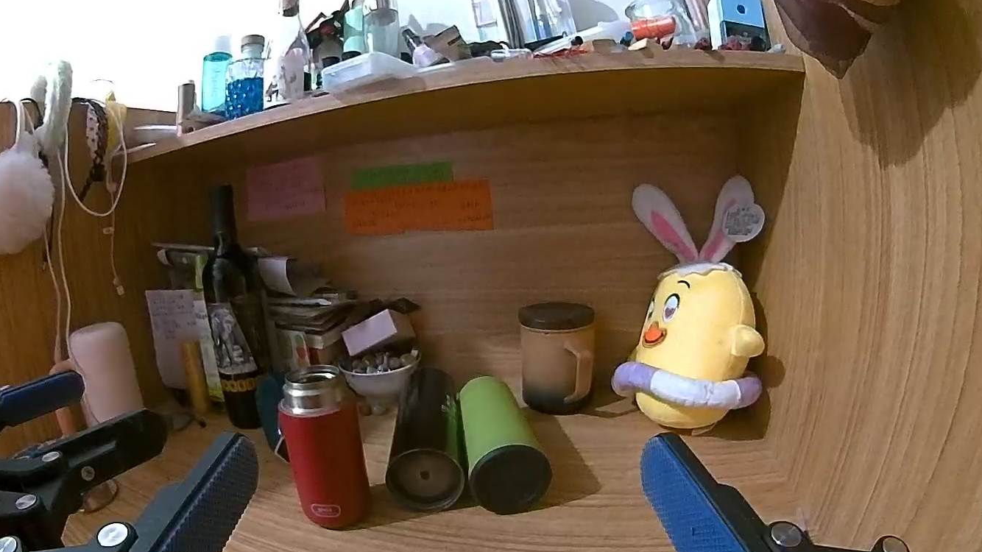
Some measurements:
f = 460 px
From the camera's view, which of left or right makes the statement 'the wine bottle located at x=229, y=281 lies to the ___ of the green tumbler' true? left
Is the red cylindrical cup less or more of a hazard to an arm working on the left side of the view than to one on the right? more
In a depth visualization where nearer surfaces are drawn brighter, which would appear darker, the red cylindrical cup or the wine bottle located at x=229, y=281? the wine bottle
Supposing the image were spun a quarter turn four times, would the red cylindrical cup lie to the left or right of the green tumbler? left
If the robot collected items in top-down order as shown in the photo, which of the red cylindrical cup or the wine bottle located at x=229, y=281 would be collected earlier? the wine bottle
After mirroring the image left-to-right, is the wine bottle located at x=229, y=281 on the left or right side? right
